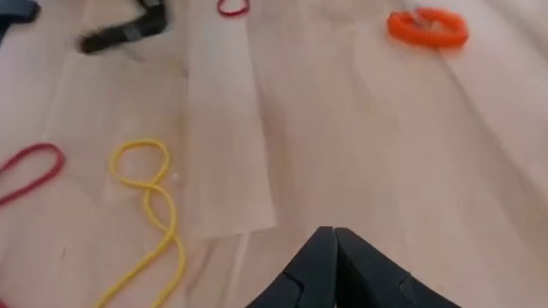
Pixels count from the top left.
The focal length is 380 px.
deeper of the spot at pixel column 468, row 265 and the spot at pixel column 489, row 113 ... the spot at pixel column 489, row 113
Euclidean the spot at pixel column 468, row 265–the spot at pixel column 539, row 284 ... 31mm
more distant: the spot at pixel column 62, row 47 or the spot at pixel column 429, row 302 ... the spot at pixel column 62, row 47
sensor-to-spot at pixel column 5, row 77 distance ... 292mm
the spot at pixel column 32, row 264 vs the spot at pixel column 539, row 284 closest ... the spot at pixel column 539, row 284
